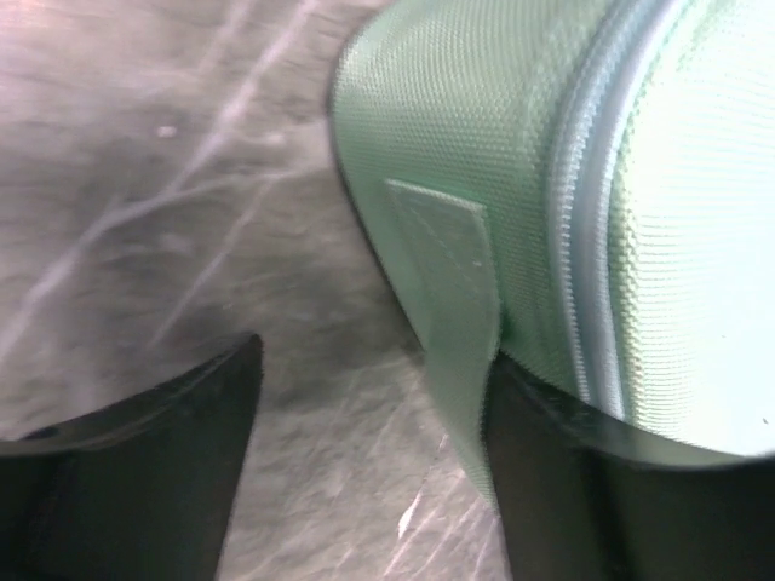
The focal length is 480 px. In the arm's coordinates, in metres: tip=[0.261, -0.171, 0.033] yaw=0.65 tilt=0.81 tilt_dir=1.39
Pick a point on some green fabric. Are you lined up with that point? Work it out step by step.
Green fabric: pixel (464, 356)
Going straight down, the gripper lands at: (328, 324)
Gap right in the image ~ 0.019 m
Gap up in the image ~ 0.002 m
Image right, in the arm's axes = (cos(yaw), sin(yaw)) = (cos(0.65), sin(0.65)) = (0.796, 0.605)
Image up, in the arm's axes = (-sin(yaw), cos(yaw)) = (-0.605, 0.796)
Move = gap right * image right + gap up * image up = 0.019 * (0.796, 0.605) + 0.002 * (-0.605, 0.796) = (0.014, 0.013) m
New position = tip + move = (0.261, -0.171) + (0.014, 0.013) = (0.275, -0.158) m
Distance to move = sqrt(0.014**2 + 0.013**2) = 0.019 m
Lined up (within 0.02 m)? 0.019 < 0.02, so yes
